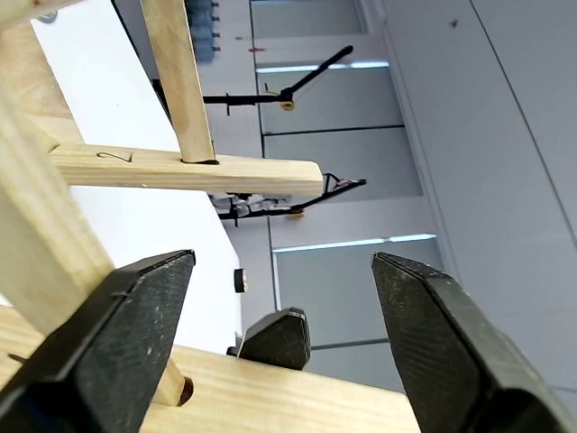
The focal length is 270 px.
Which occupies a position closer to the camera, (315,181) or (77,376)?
(77,376)

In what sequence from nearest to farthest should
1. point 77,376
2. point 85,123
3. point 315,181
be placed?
point 77,376
point 315,181
point 85,123

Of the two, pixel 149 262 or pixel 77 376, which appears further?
pixel 149 262

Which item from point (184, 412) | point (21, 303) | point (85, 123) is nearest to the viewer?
point (21, 303)

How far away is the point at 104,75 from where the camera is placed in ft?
1.00

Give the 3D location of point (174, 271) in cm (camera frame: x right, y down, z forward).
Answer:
(-3.5, 1.1, 8.4)

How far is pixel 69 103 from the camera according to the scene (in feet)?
0.80

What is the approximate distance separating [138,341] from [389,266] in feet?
0.25

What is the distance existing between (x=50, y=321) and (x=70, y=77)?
0.905 feet

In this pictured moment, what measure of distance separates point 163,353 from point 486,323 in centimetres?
8.5

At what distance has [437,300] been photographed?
65 mm

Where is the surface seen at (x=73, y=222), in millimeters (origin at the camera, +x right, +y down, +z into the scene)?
(-55, -4, 70)

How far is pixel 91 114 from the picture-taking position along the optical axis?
0.28 metres

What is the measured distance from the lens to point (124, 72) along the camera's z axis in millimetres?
352

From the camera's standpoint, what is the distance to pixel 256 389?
13.3 centimetres

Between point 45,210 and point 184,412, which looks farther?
point 184,412

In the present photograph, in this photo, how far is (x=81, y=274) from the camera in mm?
71

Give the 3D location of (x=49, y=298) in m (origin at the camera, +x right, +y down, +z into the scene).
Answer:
(-0.063, 0.016, 0.071)

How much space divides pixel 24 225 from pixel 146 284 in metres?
0.03

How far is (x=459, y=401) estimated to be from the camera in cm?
6.3

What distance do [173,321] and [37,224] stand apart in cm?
4.4

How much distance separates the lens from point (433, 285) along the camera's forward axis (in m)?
0.07

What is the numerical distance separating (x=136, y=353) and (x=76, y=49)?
325 mm
